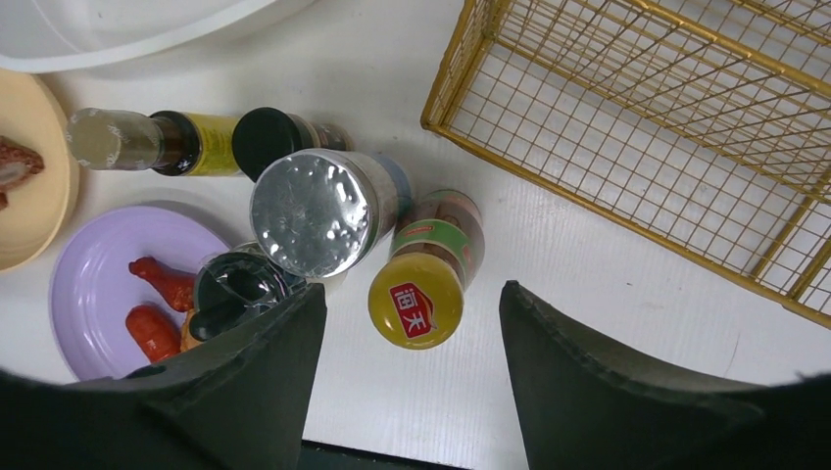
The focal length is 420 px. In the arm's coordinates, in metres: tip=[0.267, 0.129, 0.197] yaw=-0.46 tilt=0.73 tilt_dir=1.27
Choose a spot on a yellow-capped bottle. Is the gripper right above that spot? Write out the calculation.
Yellow-capped bottle: pixel (422, 281)
Going straight down, the gripper lands at: (412, 289)
Gap right in the image ≈ 0.004 m
Gap up in the image ≈ 0.004 m
Image right, in the arm's axes = (cos(yaw), sin(yaw)) = (cos(-0.46), sin(-0.46)) = (0.896, -0.444)
Image up, in the arm's axes = (-sin(yaw), cos(yaw)) = (0.444, 0.896)
Move = gap right · image right + gap up · image up = 0.004 · (0.896, -0.444) + 0.004 · (0.444, 0.896) = (0.005, 0.002) m
Goal = tip + move = (0.267, 0.129) + (0.005, 0.002) = (0.272, 0.131) m
Distance to move = √(0.005² + 0.002²) = 0.005 m
Lined up (within 0.02 m)? 0.005 < 0.02, so yes
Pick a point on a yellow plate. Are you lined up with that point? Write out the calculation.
Yellow plate: pixel (32, 117)
Going straight down, the gripper lands at: (412, 289)
Gap right in the image ≈ -0.353 m
Gap up in the image ≈ 0.088 m
Image right, in the arm's axes = (cos(yaw), sin(yaw)) = (cos(-0.46), sin(-0.46)) = (0.896, -0.444)
Image up, in the arm's axes = (-sin(yaw), cos(yaw)) = (0.444, 0.896)
Move = gap right · image right + gap up · image up = -0.353 · (0.896, -0.444) + 0.088 · (0.444, 0.896) = (-0.277, 0.236) m
Goal = tip + move = (0.267, 0.129) + (-0.277, 0.236) = (-0.010, 0.365) m
Distance to move = √((-0.277)² + 0.236²) = 0.364 m
Lined up (within 0.02 m)? 0.364 ≥ 0.02, so no
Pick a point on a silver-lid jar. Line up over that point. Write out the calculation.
Silver-lid jar: pixel (333, 196)
Going straight down, the gripper lands at: (412, 289)
Gap right in the image ≈ -0.038 m
Gap up in the image ≈ 0.030 m
Image right, in the arm's axes = (cos(yaw), sin(yaw)) = (cos(-0.46), sin(-0.46)) = (0.896, -0.444)
Image up, in the arm's axes = (-sin(yaw), cos(yaw)) = (0.444, 0.896)
Move = gap right · image right + gap up · image up = -0.038 · (0.896, -0.444) + 0.030 · (0.444, 0.896) = (-0.021, 0.044) m
Goal = tip + move = (0.267, 0.129) + (-0.021, 0.044) = (0.246, 0.173) m
Distance to move = √((-0.021)² + 0.044²) = 0.049 m
Lined up before the move (within 0.02 m)? 0.049 ≥ 0.02, so no
